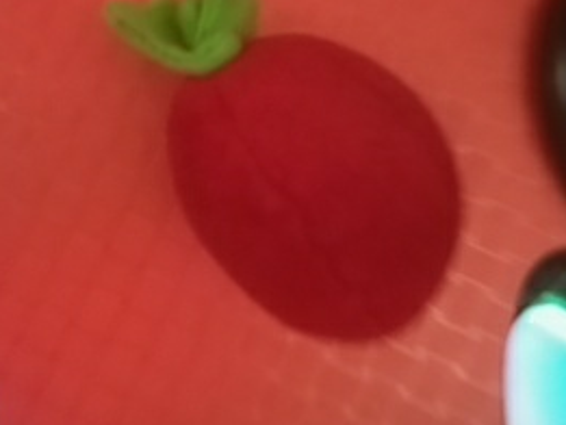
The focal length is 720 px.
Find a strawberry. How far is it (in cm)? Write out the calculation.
Location: (313, 168)
Endpoints: (178, 197), (417, 99)
Size in the image = √((417 − 178)² + (197 − 99)²) = 258 px
True size ≈ 4.2 cm
Depth = focal length × true size / size in the image = 720 × 4.2 / 258 = 11.7 cm
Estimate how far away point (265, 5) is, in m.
0.152
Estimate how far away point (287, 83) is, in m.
0.113
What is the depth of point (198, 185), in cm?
11.5
